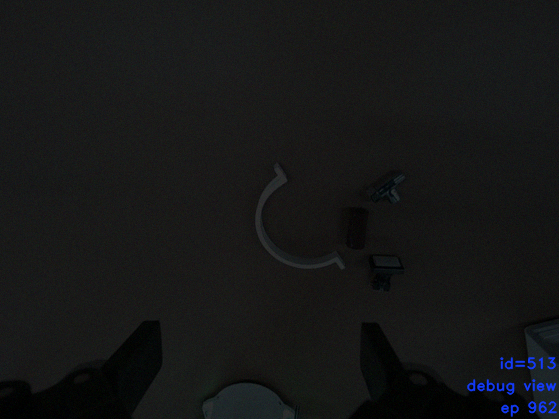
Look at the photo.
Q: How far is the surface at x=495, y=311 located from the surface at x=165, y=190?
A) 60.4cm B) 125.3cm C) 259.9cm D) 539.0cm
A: A)
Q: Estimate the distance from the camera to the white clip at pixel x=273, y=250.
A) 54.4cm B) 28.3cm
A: A)
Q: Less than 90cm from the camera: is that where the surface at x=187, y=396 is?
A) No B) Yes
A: B)
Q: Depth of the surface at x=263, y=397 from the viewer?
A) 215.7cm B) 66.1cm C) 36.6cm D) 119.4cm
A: B)
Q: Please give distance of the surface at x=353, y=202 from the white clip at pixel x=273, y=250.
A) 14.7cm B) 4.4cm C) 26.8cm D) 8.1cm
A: A)
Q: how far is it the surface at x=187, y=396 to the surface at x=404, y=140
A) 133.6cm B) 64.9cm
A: B)
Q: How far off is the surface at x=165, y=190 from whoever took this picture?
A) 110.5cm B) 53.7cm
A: B)
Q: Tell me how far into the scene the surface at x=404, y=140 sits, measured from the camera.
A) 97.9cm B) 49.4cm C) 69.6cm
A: B)
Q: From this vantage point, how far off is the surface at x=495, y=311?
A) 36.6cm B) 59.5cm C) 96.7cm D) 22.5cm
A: B)
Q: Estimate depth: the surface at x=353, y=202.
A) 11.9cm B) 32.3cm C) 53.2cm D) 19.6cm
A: C)
